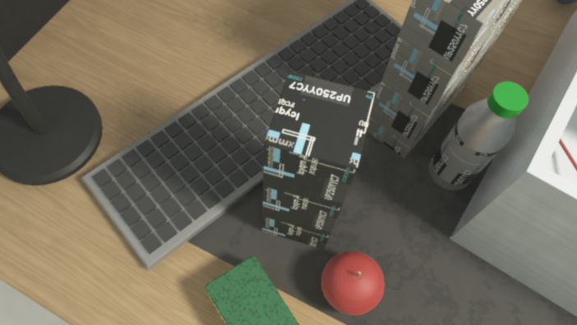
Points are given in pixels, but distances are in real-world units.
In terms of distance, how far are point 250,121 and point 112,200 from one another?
17.7 cm

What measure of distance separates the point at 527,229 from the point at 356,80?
26.1 centimetres

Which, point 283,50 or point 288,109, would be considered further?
point 283,50

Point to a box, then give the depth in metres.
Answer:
(448,37), 0.403 metres

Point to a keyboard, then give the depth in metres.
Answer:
(231, 133), 0.565 metres

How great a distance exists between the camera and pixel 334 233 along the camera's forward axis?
0.530 meters

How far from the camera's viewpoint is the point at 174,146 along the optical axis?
0.550m

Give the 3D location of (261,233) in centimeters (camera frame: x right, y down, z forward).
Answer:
(-2.9, 7.5, 52.6)

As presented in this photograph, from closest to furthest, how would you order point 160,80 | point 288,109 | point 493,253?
point 288,109 < point 493,253 < point 160,80

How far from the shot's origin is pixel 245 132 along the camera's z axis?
563mm

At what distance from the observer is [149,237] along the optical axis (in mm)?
502

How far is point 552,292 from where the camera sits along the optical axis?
49.7 cm

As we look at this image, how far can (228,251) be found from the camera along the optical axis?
20.28 inches

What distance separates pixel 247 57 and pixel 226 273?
0.290 meters

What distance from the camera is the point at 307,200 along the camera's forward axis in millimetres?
417

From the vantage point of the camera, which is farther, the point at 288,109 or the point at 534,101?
the point at 534,101

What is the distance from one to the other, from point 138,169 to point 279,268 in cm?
18.7

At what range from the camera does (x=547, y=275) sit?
1.568ft

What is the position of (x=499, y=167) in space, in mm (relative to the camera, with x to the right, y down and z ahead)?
(212, 5, 504)
